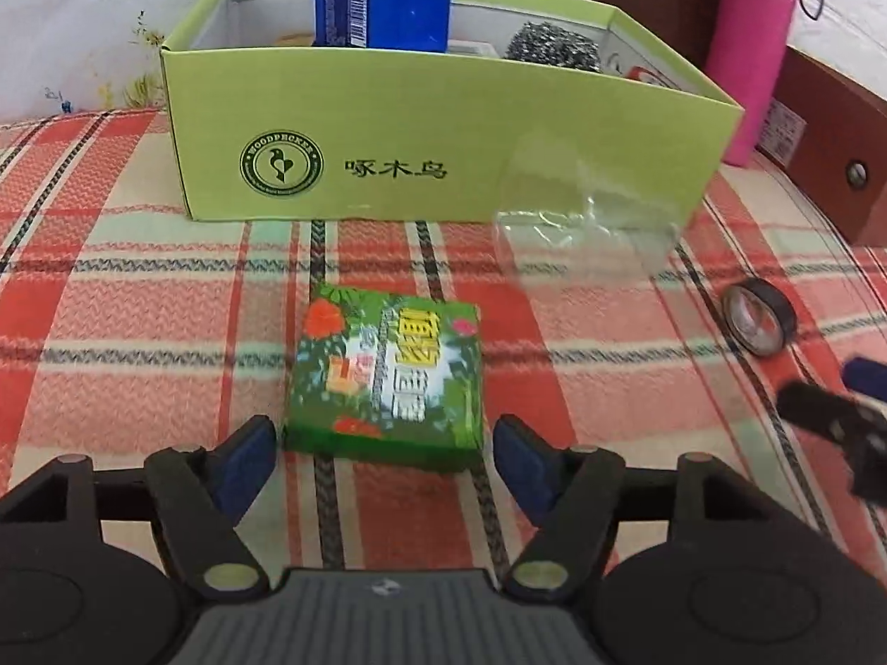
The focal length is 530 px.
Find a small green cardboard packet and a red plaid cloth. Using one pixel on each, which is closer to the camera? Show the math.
Small green cardboard packet: at (386, 378), depth ≈ 16.6 cm
Red plaid cloth: at (33, 301), depth ≈ 19.1 cm
Comparison: 16.6 < 19.1
Answer: small green cardboard packet
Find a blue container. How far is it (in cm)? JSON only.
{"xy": [378, 3], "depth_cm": 22.5}
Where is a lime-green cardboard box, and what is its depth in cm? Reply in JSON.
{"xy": [300, 133], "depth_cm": 20.8}
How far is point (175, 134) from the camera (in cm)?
20.2
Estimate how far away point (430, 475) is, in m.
0.163
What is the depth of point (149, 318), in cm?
19.4
